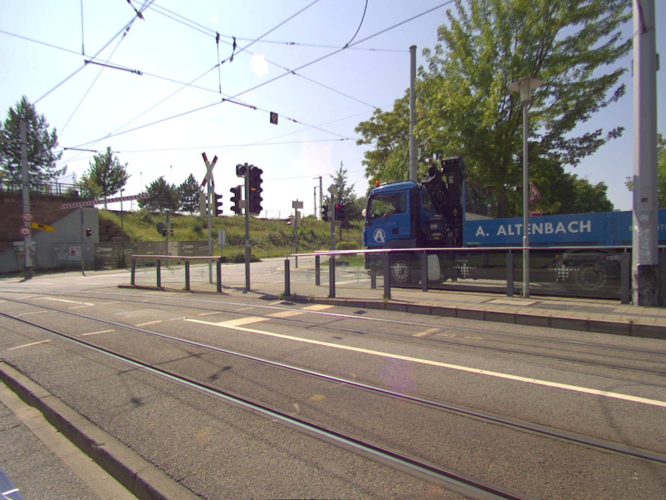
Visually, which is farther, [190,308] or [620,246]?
[190,308]

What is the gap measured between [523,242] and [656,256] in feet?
9.08

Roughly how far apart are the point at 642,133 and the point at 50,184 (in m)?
37.3

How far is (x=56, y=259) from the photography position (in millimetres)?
30287

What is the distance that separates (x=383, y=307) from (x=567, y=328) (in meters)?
3.25

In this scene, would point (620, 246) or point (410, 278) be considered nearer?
point (620, 246)

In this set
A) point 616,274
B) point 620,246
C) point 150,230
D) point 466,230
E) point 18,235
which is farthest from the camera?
point 150,230

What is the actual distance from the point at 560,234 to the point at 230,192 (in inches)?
341

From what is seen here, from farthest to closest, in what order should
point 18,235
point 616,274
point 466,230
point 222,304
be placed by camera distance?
point 18,235
point 466,230
point 222,304
point 616,274

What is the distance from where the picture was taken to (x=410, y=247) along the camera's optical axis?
11881 millimetres

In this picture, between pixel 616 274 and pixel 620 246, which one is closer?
pixel 620 246

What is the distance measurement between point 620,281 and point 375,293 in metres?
5.07

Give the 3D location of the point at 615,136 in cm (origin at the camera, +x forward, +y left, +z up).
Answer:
(1309, -847, 332)

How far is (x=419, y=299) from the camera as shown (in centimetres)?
900

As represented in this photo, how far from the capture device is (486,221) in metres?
10.5

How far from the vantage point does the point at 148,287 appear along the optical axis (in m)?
14.4

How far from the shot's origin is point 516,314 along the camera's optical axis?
6.94m

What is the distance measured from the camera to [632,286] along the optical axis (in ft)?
30.1

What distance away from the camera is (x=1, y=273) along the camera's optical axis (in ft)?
92.0

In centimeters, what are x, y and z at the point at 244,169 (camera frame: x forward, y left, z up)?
(1191, 259, 227)

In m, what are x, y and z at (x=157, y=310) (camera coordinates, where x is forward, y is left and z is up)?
(9.40, 4.08, -1.37)

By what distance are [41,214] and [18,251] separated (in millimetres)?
3389

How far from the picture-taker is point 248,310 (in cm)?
905
